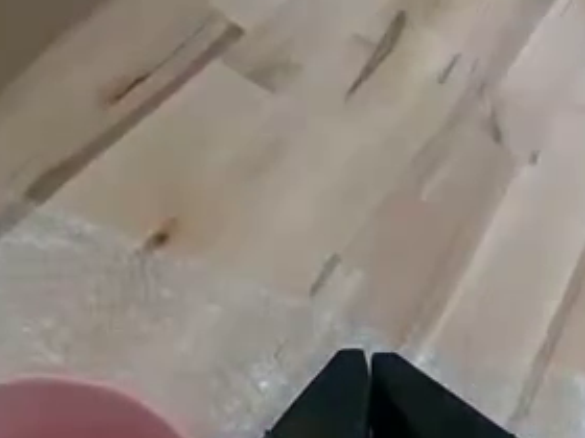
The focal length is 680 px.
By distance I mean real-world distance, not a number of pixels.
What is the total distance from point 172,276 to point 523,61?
0.28m

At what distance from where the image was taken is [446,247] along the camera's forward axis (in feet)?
1.14

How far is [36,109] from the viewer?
34.0cm

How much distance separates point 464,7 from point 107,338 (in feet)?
1.09

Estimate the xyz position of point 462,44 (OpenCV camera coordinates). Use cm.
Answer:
(11.1, -11.3, 44.4)

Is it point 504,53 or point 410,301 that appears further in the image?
point 504,53

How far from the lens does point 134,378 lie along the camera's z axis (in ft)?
0.90

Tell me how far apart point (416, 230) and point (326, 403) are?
0.899 feet

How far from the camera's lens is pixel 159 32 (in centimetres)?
38.9

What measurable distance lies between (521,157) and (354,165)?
4.22 inches

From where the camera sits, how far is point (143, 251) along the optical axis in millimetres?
309

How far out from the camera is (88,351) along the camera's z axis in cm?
27.7

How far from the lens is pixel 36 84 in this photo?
34.9 cm

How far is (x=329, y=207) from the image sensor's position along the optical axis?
13.60 inches

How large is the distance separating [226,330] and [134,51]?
0.17m

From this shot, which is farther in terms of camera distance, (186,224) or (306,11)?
(306,11)

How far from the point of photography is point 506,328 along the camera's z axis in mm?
327

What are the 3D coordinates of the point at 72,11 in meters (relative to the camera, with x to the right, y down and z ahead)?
(-0.117, -0.110, 0.370)

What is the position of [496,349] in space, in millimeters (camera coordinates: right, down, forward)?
(98, 63, 320)

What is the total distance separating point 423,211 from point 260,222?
8.9cm

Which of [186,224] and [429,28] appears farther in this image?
[429,28]
